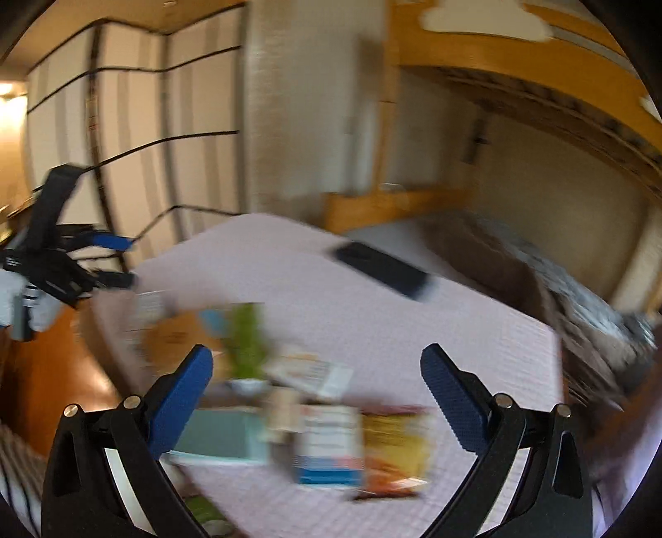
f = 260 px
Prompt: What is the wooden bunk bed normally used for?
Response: Sleeping

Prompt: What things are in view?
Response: A table with a pale cloth, a dark flat phone-like object, a yellow packet and other small items, a bunk bed with bedding, a folding screen and another robot gripper.

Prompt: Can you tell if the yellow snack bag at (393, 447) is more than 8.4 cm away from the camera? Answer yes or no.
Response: yes

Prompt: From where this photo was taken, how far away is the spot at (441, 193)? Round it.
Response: 163 cm

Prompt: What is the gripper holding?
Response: Nothing, it's empty

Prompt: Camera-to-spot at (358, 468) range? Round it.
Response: 15 cm

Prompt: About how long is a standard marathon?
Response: About 42 kilometres

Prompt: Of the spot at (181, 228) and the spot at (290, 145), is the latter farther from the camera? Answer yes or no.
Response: no

